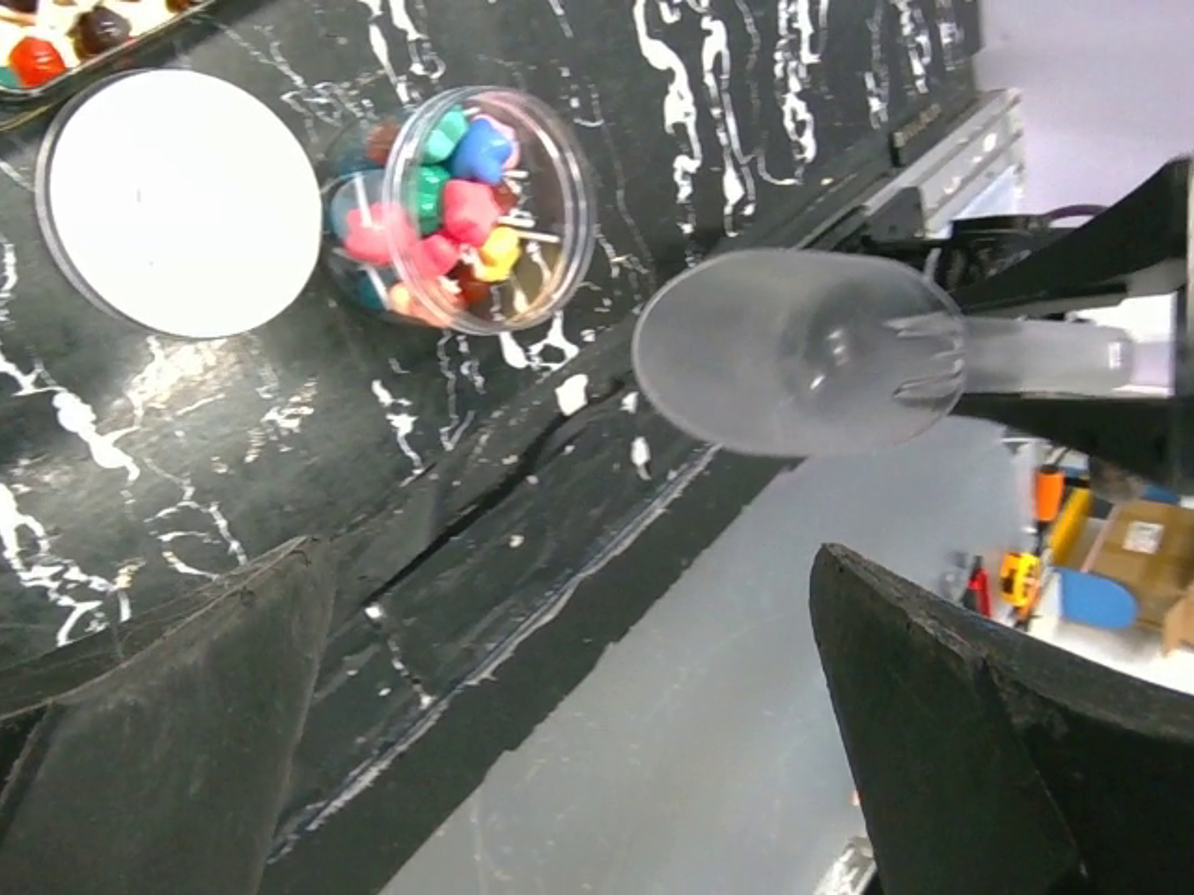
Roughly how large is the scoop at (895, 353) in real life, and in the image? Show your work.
Actual size: about 14.2 cm
Endpoints: (633, 353), (1131, 353)
Size in the image = 1131 - 633 = 498 px
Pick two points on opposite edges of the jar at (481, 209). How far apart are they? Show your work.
Actual size: about 9.7 cm
Endpoints: (326, 214), (592, 207)
Size in the image = sqrt((592 - 326)^2 + (214 - 207)^2) = 266 px
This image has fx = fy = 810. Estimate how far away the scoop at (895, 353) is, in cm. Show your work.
Distance = focal length * actual size / size in the image = 810 * 14.2 / 498 = 23.1 cm
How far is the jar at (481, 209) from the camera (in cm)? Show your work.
Distance = focal length * actual size / size in the image = 810 * 9.7 / 266 = 29.5 cm
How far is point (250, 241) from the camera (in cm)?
26.8
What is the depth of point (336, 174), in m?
0.288
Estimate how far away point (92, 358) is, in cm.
25.1
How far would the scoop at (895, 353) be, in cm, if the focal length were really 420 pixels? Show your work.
Distance = focal length * actual size / size in the image = 420 * 14.2 / 498 = 12.0 cm
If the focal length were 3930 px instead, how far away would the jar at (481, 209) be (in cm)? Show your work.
Distance = focal length * actual size / size in the image = 3930 * 9.7 / 266 = 143.3 cm
